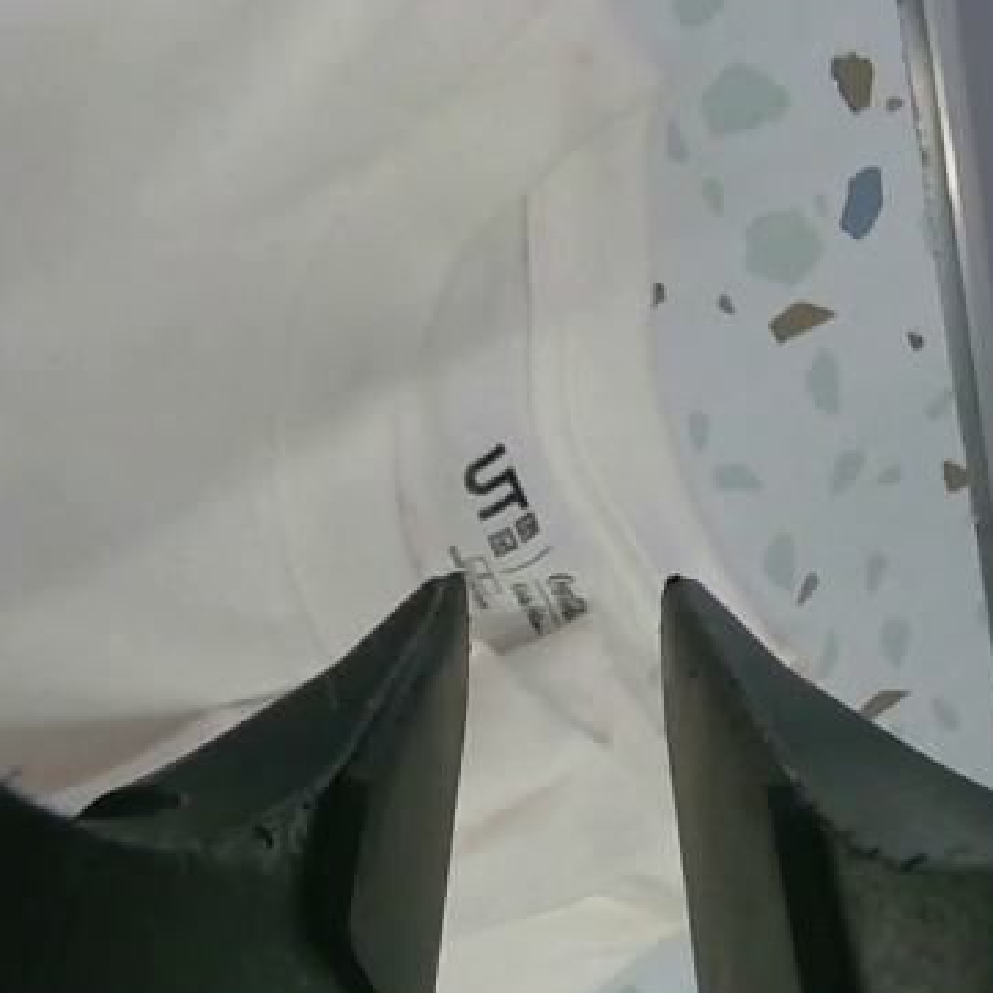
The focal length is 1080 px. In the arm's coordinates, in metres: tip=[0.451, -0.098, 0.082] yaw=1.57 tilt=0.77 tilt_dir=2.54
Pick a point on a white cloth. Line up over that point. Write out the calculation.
White cloth: at (105, 127)
Spot straight below the gripper: (400, 491)
Error right in the image ≈ -0.046 m
Error up in the image ≈ 0.065 m
Image right, in the arm's axes = (cos(yaw), sin(yaw)) = (cos(1.57), sin(1.57)) = (0.001, 1.000)
Image up, in the arm's axes = (-sin(yaw), cos(yaw)) = (-1.000, 0.001)
Move = error right × image right + error up × image up = -0.046 × (0.001, 1.000) + 0.065 × (-1.000, 0.001) = (-0.065, -0.046) m
New position = tip + move = (0.451, -0.098) + (-0.065, -0.046) = (0.386, -0.144) m
Distance to move = √((-0.065)² + (-0.046)²) = 0.080 m
Lined up before moving (within 0.02 m)? 0.080 ≥ 0.02, so no
